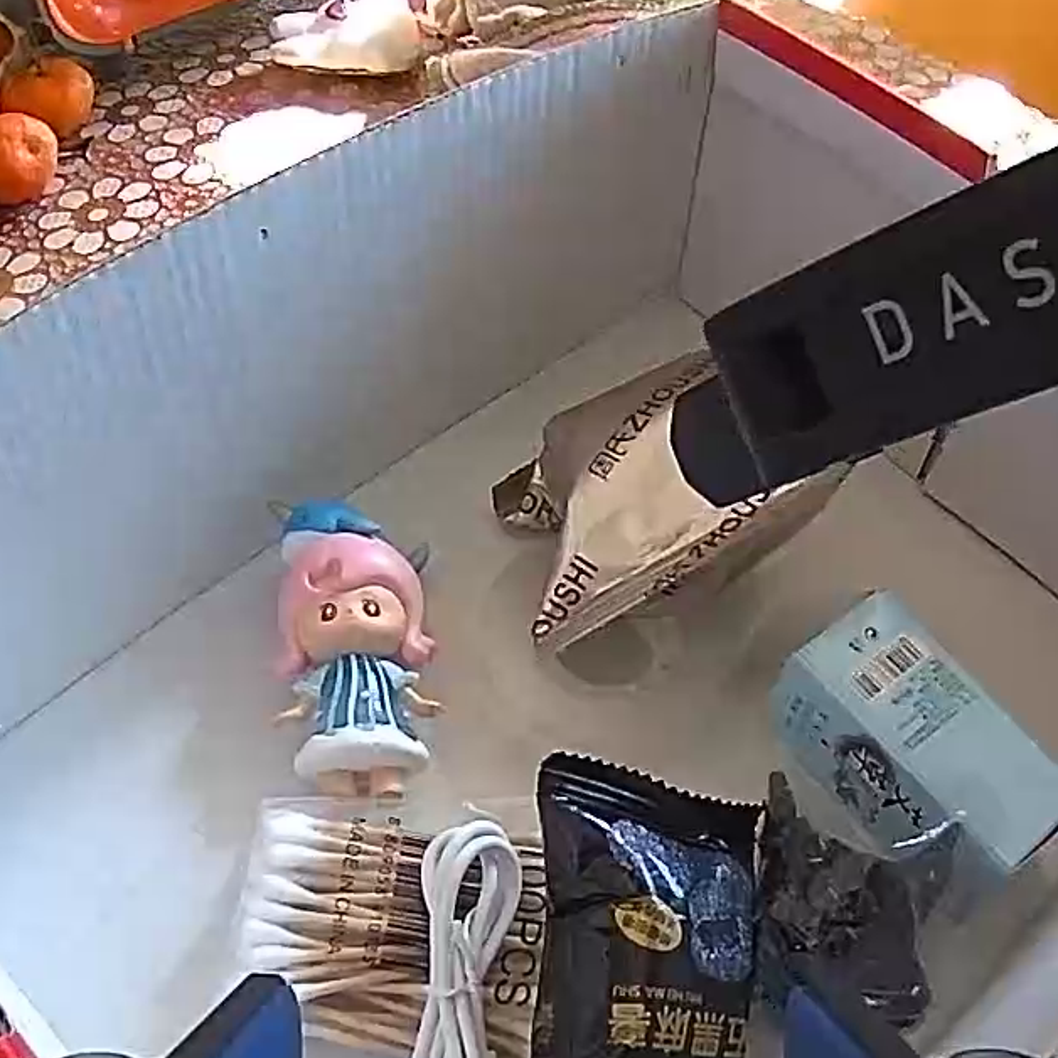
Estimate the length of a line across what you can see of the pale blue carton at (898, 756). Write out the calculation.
True size: about 6.8 cm
Endpoints: (795, 650), (1011, 871)
Size in pixels = sqrt((1011 - 795)^2 + (871 - 650)^2) = 309 px
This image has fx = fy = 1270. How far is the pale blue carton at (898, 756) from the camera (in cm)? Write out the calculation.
Depth = focal length * true size / size in pixels = 1270 * 6.8 / 309 = 27.9 cm
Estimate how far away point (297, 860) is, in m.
0.25
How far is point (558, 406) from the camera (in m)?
0.35
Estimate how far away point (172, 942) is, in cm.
26.6
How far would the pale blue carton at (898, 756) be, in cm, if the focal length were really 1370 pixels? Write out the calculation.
Depth = focal length * true size / size in pixels = 1370 * 6.8 / 309 = 30.1 cm
